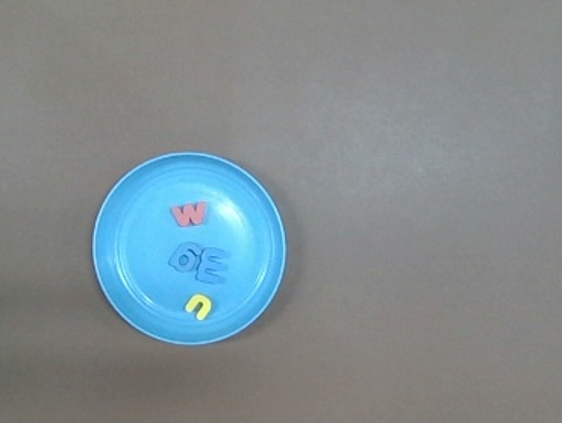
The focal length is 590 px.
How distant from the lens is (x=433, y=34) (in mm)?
625

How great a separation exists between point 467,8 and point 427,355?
1.205ft

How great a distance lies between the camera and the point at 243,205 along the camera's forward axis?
0.62 meters

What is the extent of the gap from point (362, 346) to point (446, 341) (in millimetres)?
91

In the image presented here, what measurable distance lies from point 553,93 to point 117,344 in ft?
1.75

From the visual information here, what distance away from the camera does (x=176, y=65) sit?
62.2cm

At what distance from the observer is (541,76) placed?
62.7cm

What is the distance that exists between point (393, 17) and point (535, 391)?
1.411 feet

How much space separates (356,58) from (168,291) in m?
0.31

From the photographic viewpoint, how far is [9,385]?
62.1cm

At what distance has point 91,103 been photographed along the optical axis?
62.0cm

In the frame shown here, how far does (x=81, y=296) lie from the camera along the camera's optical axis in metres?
0.62

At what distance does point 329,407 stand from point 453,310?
0.17 metres

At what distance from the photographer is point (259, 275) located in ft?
2.03

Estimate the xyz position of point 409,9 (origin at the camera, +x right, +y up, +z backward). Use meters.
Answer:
(0.133, 0.207, -0.624)

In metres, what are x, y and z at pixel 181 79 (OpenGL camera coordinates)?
(-0.104, 0.136, -0.622)

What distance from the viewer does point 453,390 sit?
62.9cm

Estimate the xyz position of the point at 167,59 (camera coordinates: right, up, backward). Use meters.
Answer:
(-0.118, 0.156, -0.621)
